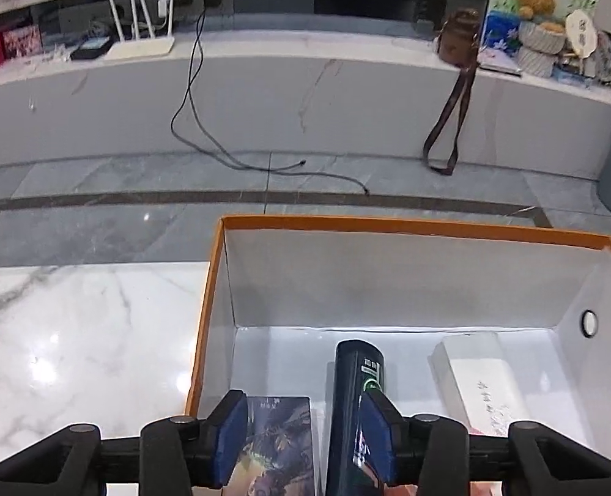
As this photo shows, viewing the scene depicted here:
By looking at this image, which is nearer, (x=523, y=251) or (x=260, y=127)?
(x=523, y=251)

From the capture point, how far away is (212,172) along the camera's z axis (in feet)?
4.040

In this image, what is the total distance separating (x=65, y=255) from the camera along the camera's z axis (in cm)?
98.3

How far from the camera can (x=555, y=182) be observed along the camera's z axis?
1307 millimetres

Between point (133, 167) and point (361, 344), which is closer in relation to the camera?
point (361, 344)

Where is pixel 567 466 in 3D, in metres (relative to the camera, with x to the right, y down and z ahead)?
(0.055, 0.044, 0.075)

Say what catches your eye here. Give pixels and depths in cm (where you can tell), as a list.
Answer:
- dark bottle (350,411)
- orange-rimmed box (427,229): 28.8 cm

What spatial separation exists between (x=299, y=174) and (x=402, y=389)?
3.187ft

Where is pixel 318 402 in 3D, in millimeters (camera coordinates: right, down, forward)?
(10, 109, 311)

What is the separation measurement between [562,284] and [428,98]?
984 millimetres

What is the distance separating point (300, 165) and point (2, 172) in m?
0.979

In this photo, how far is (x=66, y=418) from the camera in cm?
28.9

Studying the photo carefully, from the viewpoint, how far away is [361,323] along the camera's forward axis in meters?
0.352

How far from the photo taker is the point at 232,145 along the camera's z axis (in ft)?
4.217

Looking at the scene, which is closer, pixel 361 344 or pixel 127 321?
pixel 361 344

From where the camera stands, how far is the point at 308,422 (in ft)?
0.900

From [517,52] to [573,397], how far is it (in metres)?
1.280

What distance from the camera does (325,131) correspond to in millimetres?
1266
